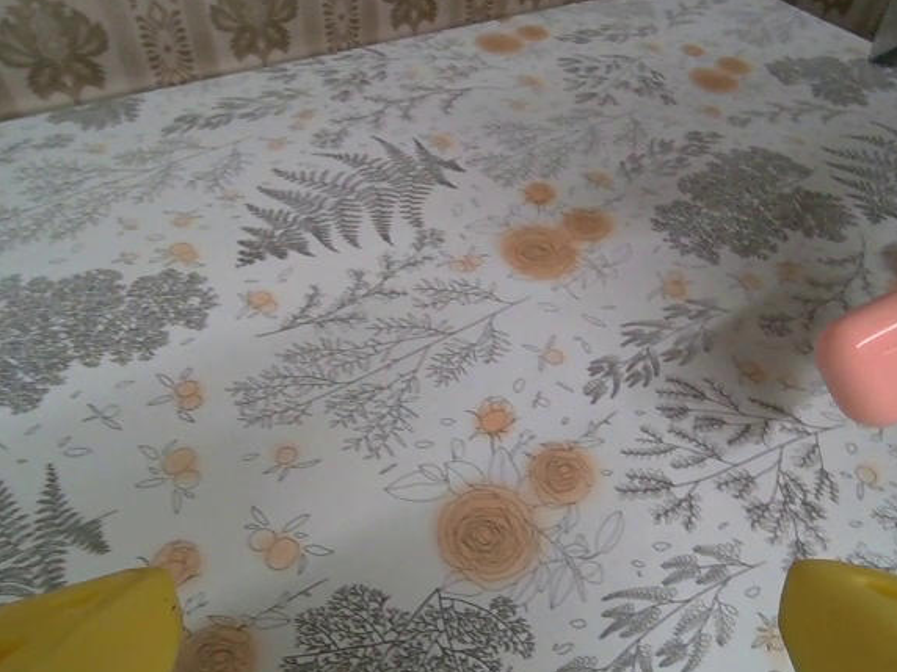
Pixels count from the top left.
> If you had to point to where the salmon-pink charging case at column 889, row 367 is, would you point left or right of centre?
right
> To put the salmon-pink charging case at column 889, row 367 dead centre, is aiming the camera a bit more to the left the correct fix?
no
